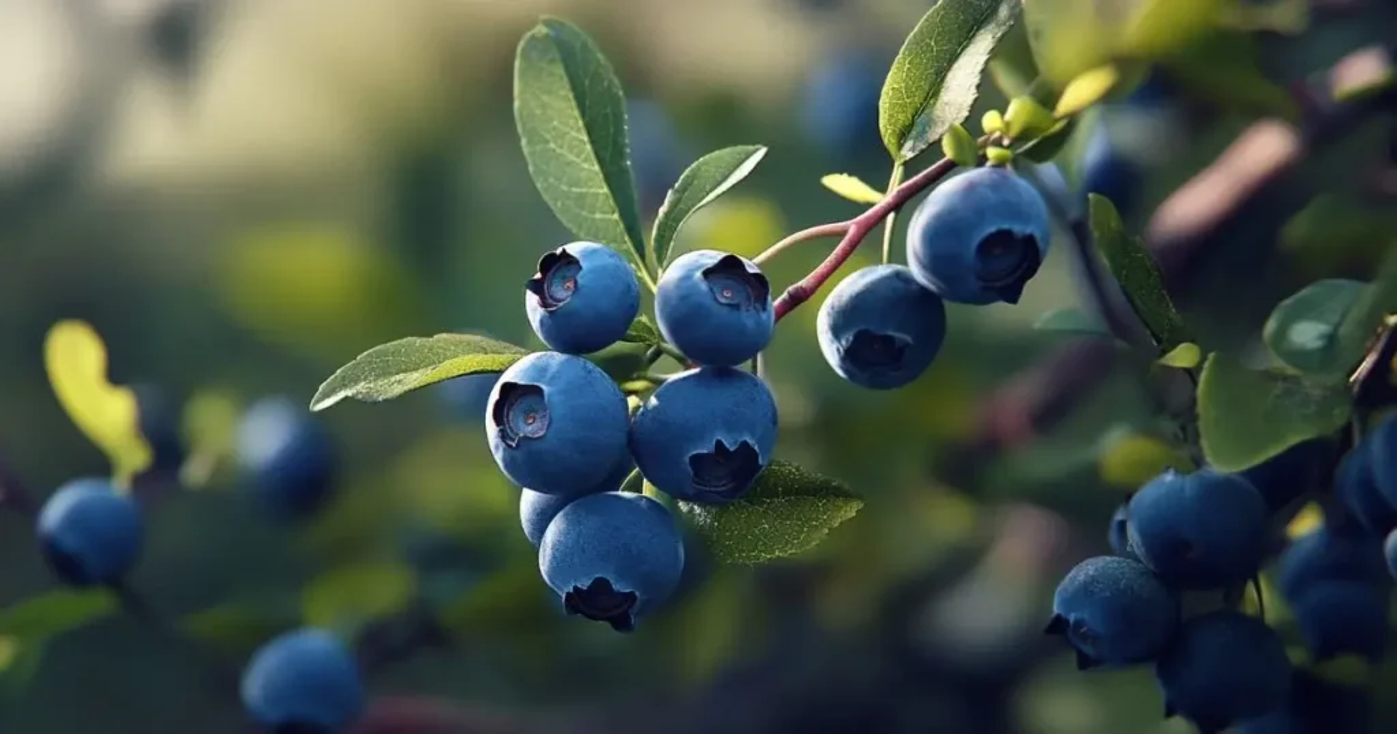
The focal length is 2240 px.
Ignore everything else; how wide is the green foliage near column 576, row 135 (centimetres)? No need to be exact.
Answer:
1 cm
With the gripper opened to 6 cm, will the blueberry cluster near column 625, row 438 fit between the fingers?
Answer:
yes
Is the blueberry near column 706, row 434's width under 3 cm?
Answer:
yes
